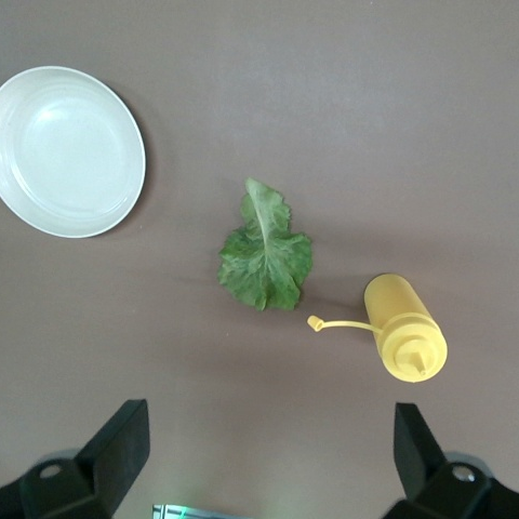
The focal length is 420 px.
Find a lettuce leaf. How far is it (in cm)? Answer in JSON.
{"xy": [265, 267], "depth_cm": 53.3}
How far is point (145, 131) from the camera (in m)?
0.510
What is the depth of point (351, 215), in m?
0.526
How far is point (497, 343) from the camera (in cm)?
56.0
